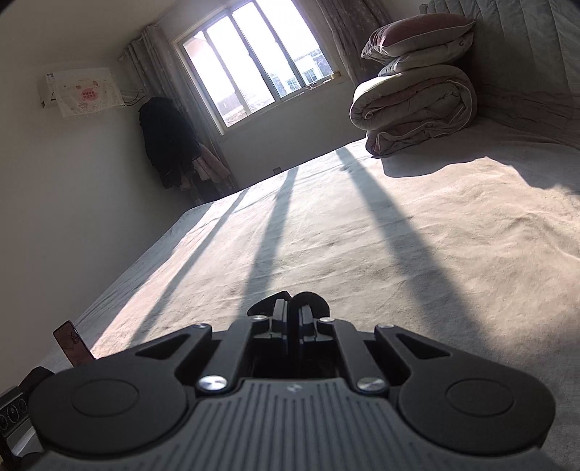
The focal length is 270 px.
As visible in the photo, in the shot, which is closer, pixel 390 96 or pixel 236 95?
pixel 390 96

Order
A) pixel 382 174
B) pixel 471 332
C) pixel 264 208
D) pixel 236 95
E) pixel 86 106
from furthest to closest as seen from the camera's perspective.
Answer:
pixel 236 95 > pixel 86 106 > pixel 264 208 > pixel 382 174 > pixel 471 332

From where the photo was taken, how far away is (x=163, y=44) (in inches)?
83.46

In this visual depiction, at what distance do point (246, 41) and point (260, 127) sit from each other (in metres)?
1.005

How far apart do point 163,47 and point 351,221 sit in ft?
9.819

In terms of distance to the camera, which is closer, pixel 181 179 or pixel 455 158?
pixel 455 158

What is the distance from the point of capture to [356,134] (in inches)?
94.60

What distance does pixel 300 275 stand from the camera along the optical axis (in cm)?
51.2

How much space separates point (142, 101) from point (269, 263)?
9.756ft

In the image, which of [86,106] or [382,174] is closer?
[382,174]

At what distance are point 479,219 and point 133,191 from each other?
2652mm

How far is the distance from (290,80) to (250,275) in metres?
2.495

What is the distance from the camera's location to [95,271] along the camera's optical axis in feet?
5.486

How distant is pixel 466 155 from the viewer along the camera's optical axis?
593mm

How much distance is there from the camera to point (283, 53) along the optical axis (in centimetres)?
227.0

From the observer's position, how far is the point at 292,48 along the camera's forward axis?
88.22 inches

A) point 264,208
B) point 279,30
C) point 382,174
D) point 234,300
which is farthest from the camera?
point 279,30

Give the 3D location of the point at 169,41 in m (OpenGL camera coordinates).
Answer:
(-1.367, 2.220, -2.167)

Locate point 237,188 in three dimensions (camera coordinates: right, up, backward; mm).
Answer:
(-595, 561, -2889)

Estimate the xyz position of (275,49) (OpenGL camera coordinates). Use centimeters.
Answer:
(-16.9, 195.5, -226.0)

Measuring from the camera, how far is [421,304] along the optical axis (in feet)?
1.007

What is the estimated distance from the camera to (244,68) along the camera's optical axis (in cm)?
240.6

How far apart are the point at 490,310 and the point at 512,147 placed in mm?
512
